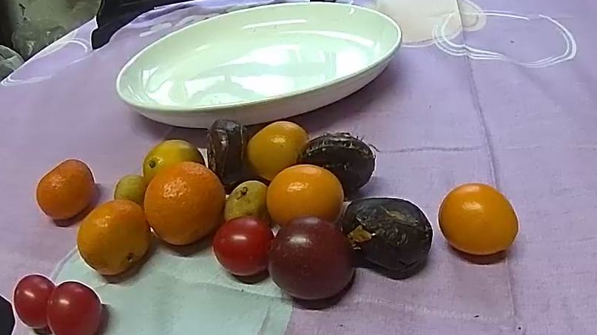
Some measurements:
Question: If a person has spotted the orange fruit at (186, 197), is looking rightward in the picture the right advice for finding the dark fruit at (388, 231)?
Answer: yes

Question: Going by the picture, should the orange fruit at (186, 197) be shifted left or right to make it less off-centre?
Answer: right

